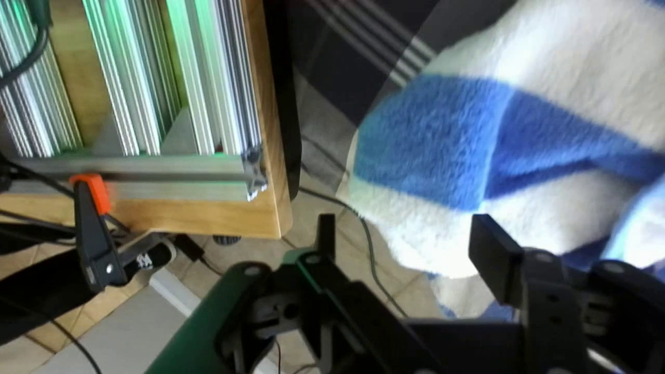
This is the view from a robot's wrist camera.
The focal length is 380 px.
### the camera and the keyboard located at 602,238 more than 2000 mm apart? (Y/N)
I can't find the keyboard in this picture.

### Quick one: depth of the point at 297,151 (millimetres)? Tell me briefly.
415 mm, roughly.

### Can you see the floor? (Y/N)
Y.

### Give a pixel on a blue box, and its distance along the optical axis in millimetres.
This photo doesn't show any blue box.

